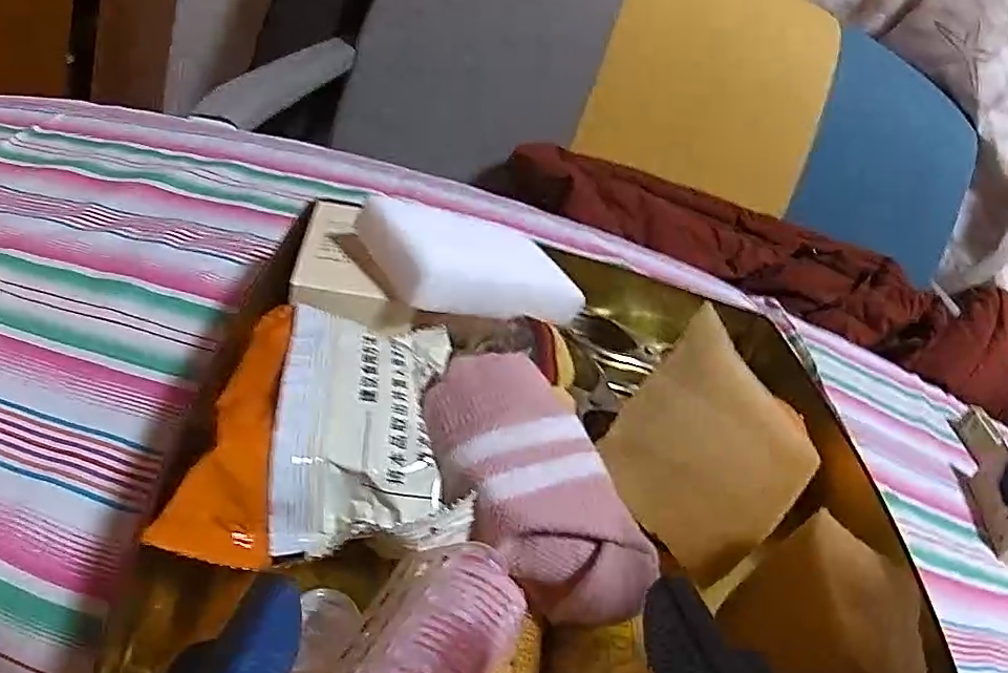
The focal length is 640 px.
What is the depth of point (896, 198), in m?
0.929
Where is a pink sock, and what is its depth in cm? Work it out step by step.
Pixel: (505, 440)
Endpoints: (450, 364), (622, 619)
Span in pixels = √((622 - 450)² + (619 - 364)²) = 308 px
Real span ≈ 9.6 cm
Distance = focal length × real span / span in pixels = 640 × 9.6 / 308 = 19.9 cm
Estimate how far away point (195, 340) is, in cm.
28.3
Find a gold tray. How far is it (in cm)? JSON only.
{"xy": [172, 602], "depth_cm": 17.5}
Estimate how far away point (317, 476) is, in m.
0.163
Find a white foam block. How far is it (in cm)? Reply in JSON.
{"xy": [441, 260], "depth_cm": 23.6}
